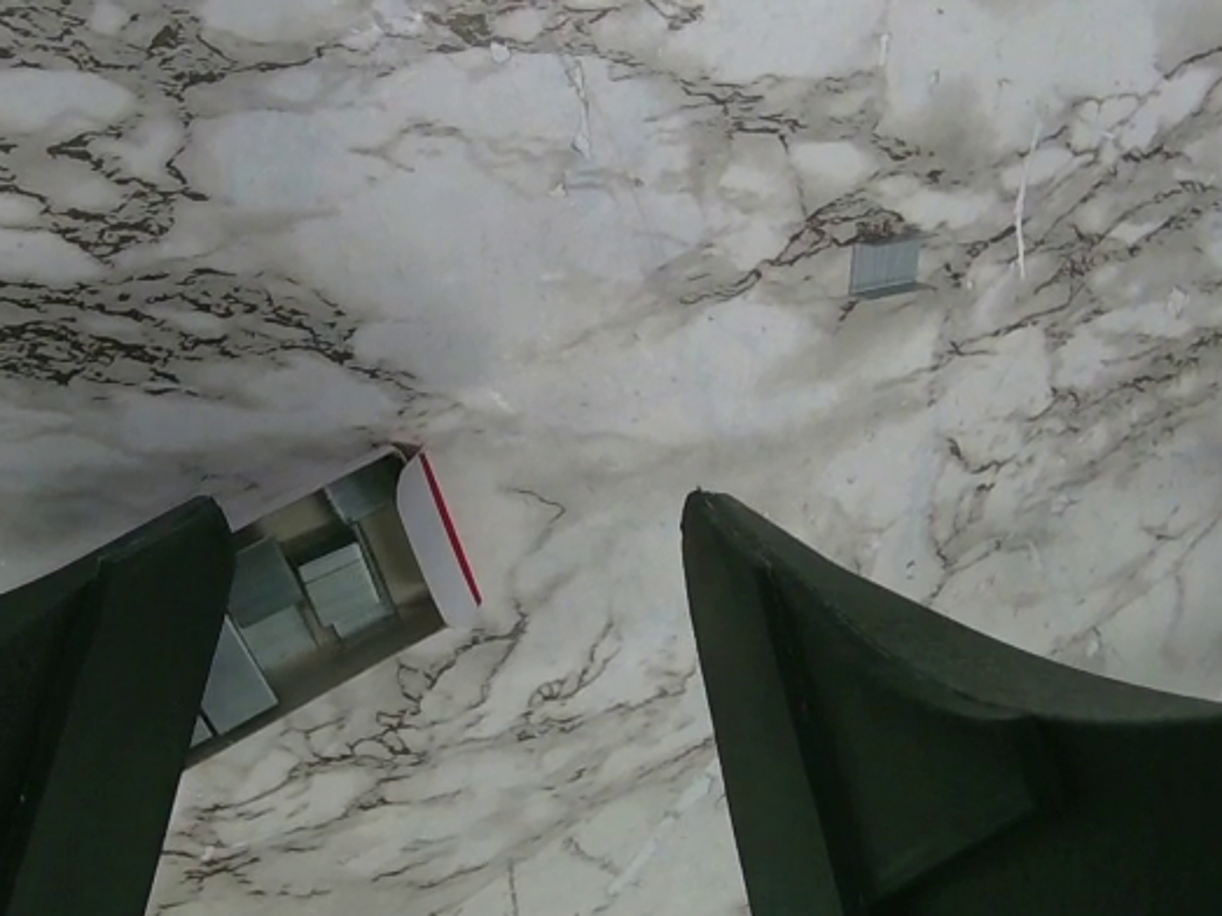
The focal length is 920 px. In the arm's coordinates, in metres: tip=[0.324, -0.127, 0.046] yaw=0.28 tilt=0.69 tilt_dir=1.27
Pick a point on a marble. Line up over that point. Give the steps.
Marble: at (197, 160)
Spot straight below the gripper: (404, 462)
Gap right in the image ≈ -0.031 m
Gap up in the image ≈ 0.056 m
Image right, in the arm's axes = (cos(yaw), sin(yaw)) = (cos(0.28), sin(0.28)) = (0.961, 0.276)
Image up, in the arm's axes = (-sin(yaw), cos(yaw)) = (-0.276, 0.961)
Move = gap right · image right + gap up · image up = -0.031 · (0.961, 0.276) + 0.056 · (-0.276, 0.961) = (-0.045, 0.045) m
Goal = tip + move = (0.324, -0.127) + (-0.045, 0.045) = (0.279, -0.082) m
Distance to move = √((-0.045)² + 0.045²) = 0.064 m
Lined up to begin with (within 0.02 m)? 0.064 ≥ 0.02, so no
